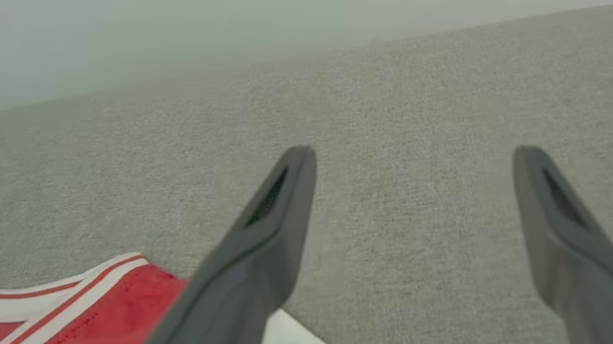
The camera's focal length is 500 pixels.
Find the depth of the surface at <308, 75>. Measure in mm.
Somewhere near 417 mm.
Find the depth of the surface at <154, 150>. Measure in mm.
Somewhere near 388 mm.
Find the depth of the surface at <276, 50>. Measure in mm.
Somewhere near 639 mm.
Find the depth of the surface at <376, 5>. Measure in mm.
Somewhere near 577 mm.
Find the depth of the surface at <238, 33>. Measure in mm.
Somewhere near 631 mm.
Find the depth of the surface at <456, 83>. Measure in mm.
Somewhere near 343 mm.
